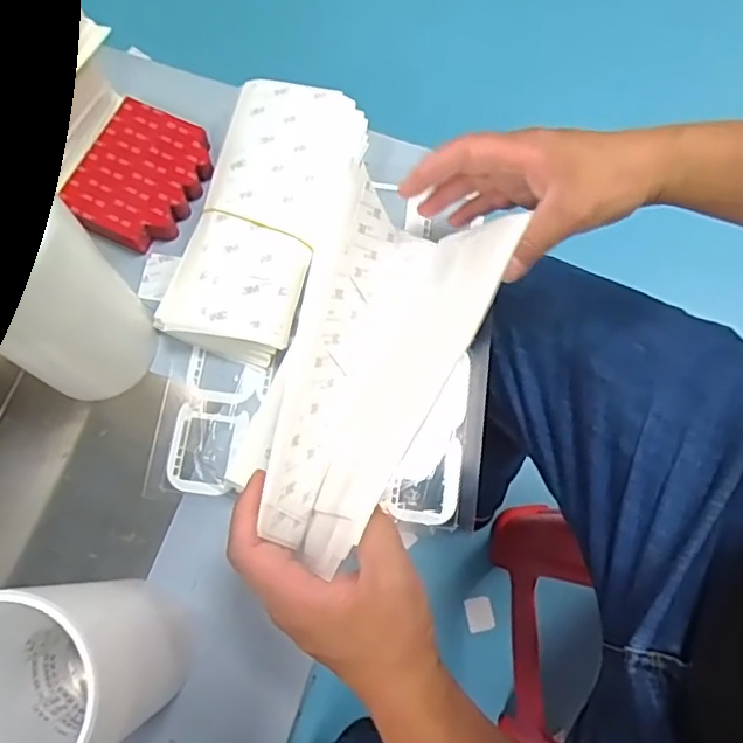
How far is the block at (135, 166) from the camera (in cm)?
51.7
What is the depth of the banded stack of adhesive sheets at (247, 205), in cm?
50.2
